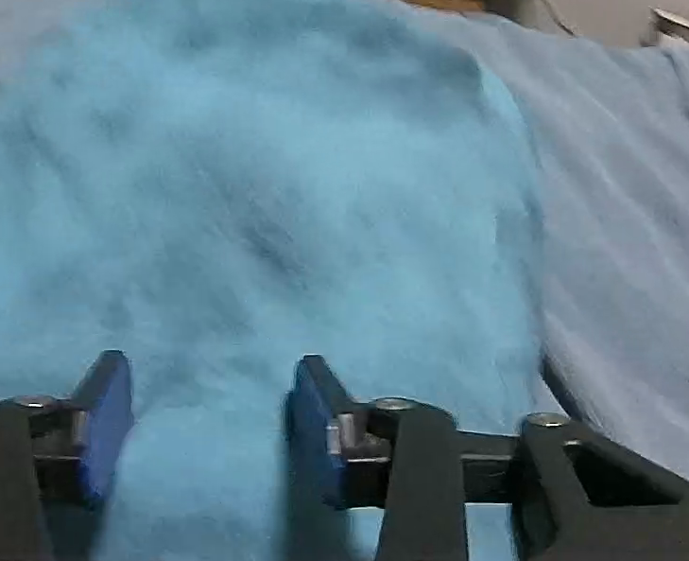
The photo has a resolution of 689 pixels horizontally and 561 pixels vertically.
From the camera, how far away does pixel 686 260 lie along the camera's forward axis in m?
0.443

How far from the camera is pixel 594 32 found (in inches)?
68.46

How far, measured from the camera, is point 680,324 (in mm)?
381

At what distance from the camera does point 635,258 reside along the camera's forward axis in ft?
1.413

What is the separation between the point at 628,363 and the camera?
1.143ft

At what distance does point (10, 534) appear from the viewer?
6.2cm

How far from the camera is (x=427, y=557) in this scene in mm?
66

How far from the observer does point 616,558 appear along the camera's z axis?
0.063m
